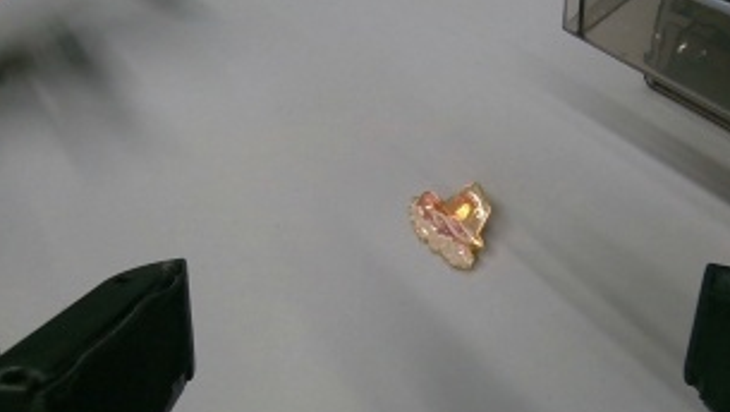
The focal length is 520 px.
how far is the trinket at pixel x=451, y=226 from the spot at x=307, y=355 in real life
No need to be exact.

Approximately 8 cm

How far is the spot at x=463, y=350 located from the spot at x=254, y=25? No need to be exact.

Approximately 24 cm

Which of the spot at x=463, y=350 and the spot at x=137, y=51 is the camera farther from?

The spot at x=137, y=51

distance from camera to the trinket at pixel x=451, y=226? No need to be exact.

Approximately 20 cm

